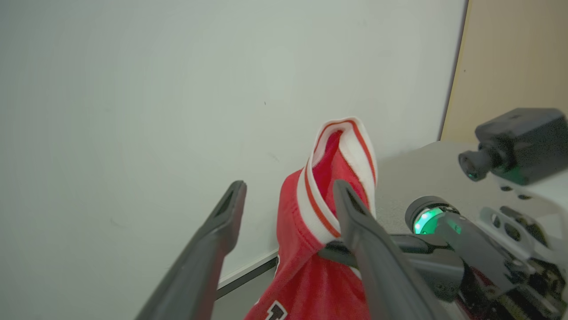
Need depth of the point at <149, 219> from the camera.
~20.4 inches
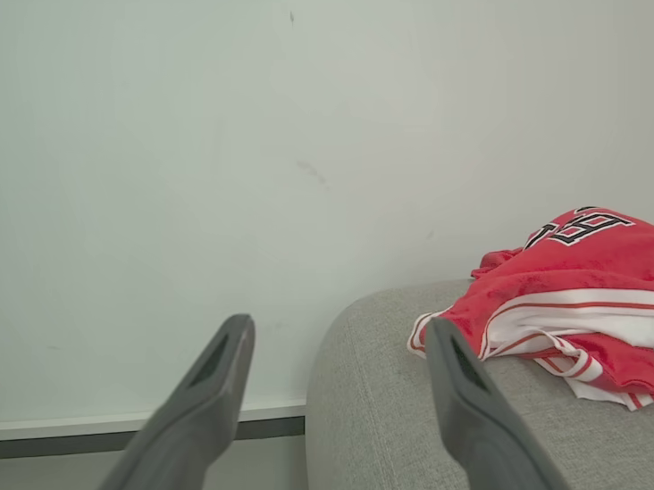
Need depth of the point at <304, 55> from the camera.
~19.7 inches
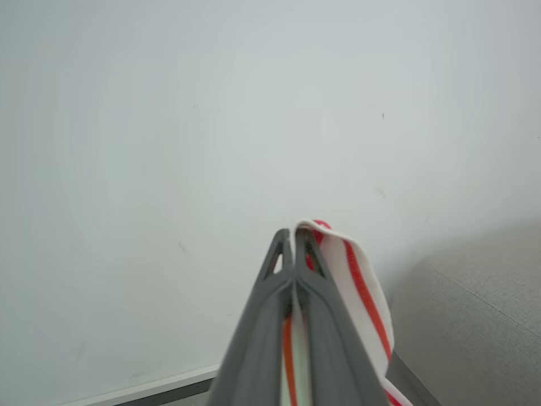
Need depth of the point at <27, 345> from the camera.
~18.8 inches
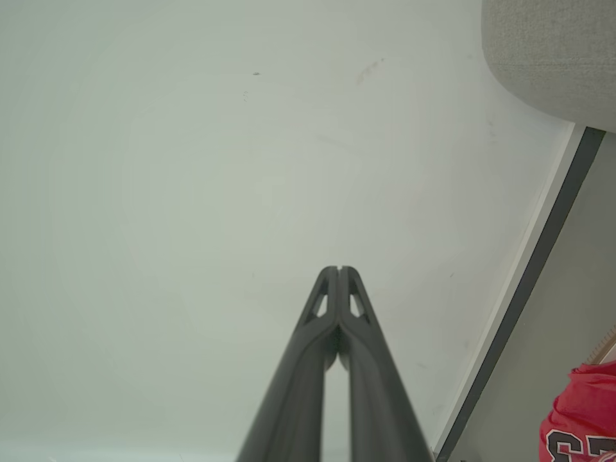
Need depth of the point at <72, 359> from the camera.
~29.2 inches
